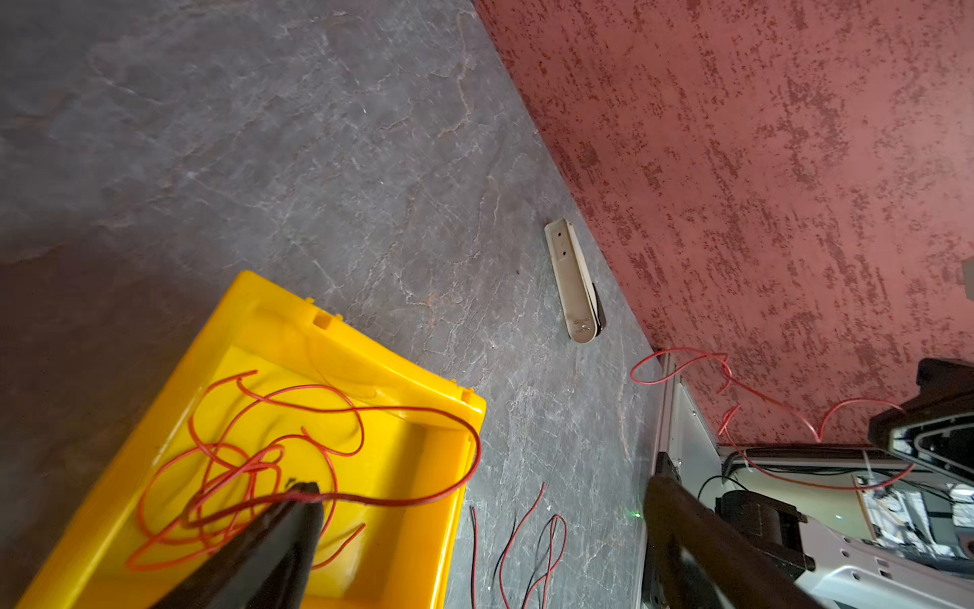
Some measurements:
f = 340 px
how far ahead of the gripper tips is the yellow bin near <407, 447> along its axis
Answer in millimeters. 113 mm
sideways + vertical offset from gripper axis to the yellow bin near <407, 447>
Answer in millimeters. 55 mm to the left and 110 mm down
